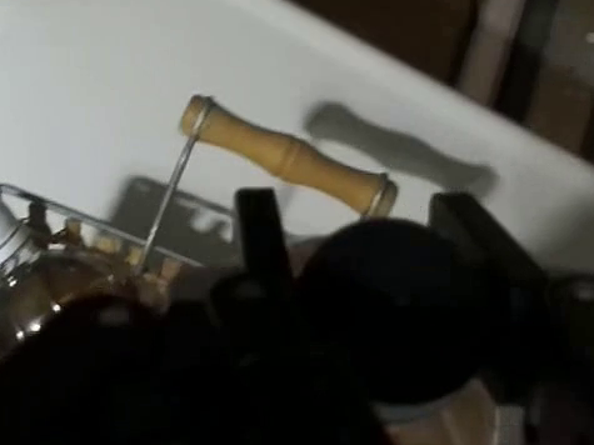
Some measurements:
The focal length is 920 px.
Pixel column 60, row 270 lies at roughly 386 mm from the camera.
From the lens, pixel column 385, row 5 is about 1605 mm away.
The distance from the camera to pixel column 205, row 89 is 561 mm.
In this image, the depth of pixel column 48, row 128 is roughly 530 mm.
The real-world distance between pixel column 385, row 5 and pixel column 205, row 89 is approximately 1106 mm.
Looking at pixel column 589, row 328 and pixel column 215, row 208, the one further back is pixel column 215, row 208.
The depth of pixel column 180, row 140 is 549 mm.
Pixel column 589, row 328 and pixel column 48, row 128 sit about 454 mm from each other.
